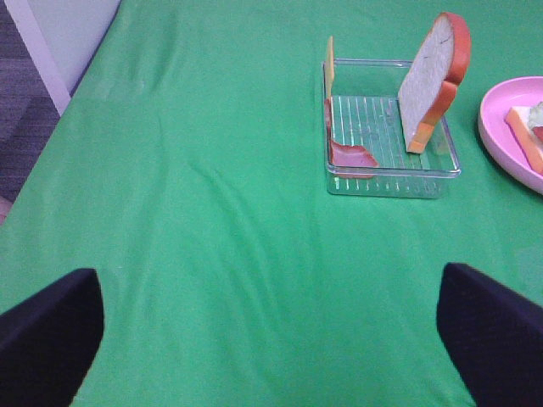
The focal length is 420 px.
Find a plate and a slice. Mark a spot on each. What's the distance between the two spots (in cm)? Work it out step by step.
Plate: pixel (523, 91), depth ≈ 55.2 cm
Slice: pixel (427, 93), depth ≈ 46.0 cm
Difference in the image plane ≈ 16.0 cm
Depth difference = 55.2 - 46.0 = 9.2 cm
Distance = √(difference in the image plane² + depth difference²) = √(16.0² + 9.2²) = 18.5 cm
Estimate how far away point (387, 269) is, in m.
0.402
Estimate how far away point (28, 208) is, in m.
0.442
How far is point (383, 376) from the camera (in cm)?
34.1
